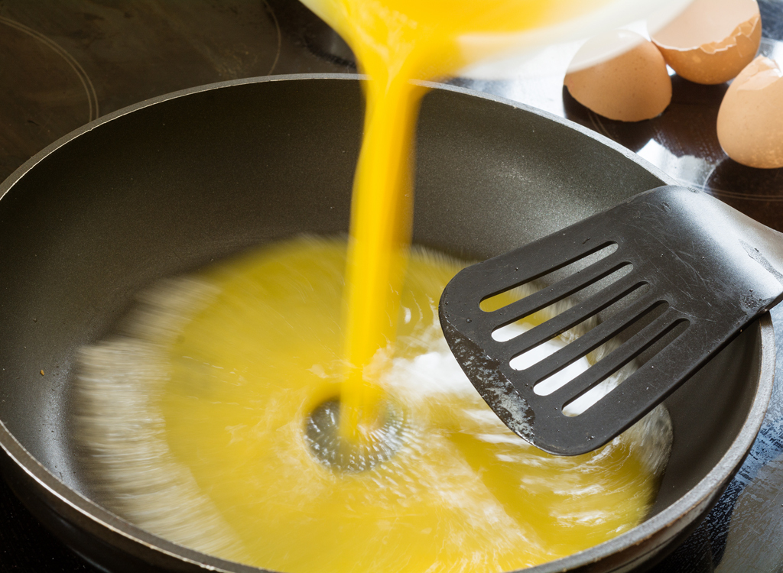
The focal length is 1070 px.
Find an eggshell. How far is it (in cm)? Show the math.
Location: (622, 79)
Edge pixels: (566, 74), (671, 84)
Size in pixels = sqrt((671 - 566)**2 + (84 - 74)**2) = 105 px
True size ~ 4.4 cm
Distance = focal length * true size / size in pixels = 1070 * 4.4 / 105 = 44.8 cm
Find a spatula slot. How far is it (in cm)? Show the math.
Location: (573, 318)
Edge pixels: (497, 357), (646, 282)
Size in pixels = sqrt((646 - 497)**2 + (357 - 282)**2) = 167 px
True size ~ 5.3 cm
Distance = focal length * true size / size in pixels = 1070 * 5.3 / 167 = 34.0 cm
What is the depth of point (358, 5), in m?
0.36
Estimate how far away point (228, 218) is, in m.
0.41
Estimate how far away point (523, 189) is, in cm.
41.6
